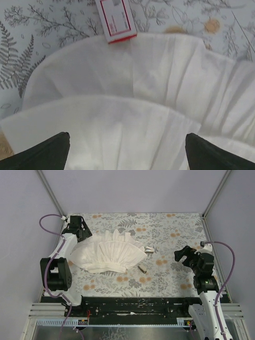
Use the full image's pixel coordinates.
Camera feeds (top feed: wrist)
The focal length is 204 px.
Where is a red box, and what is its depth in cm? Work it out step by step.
Location: (114, 14)
Opposite edges: (98, 14), (129, 5)
Size in the image = sqrt((129 - 98)^2 + (14 - 5)^2) = 32 px
True size ≈ 3.7 cm
Distance from the camera = focal length * true size / size in the image = 204 * 3.7 / 32 = 23.6 cm
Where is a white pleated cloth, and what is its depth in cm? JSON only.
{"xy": [135, 113], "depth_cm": 24.4}
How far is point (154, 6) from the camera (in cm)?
25.9
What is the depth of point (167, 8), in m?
0.261
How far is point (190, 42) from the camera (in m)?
0.254
